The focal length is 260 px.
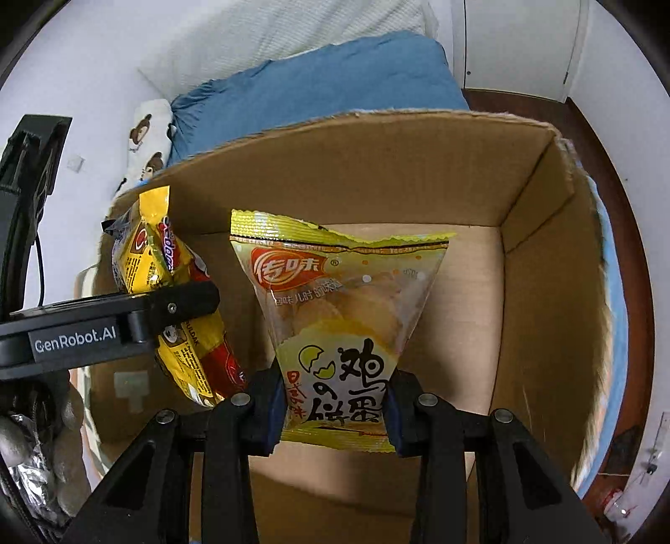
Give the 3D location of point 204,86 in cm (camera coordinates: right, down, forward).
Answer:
(-61.2, -95.1, 88.1)

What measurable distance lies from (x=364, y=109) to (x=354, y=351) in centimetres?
73.4

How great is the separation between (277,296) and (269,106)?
0.913 meters

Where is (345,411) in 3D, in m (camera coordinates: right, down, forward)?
(0.006, 0.053, 0.096)

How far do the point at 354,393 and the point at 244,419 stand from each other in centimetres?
4.2

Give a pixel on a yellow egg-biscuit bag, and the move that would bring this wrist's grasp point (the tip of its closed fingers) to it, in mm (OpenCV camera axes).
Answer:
(339, 309), offset (2, -28, -47)

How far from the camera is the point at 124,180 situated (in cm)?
80.1

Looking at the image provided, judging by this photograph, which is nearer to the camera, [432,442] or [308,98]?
[432,442]

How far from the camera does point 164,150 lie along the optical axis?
2.652ft

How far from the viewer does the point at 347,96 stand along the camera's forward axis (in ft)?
2.092

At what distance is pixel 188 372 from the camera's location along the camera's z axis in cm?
11.3

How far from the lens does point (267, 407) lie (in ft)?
0.261

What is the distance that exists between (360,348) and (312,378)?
2.2 cm

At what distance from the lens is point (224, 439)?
0.061m

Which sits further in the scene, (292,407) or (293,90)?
(293,90)

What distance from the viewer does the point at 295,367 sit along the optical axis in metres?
0.089

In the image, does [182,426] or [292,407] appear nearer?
[182,426]

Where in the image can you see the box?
(544, 293)

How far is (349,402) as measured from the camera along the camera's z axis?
94mm
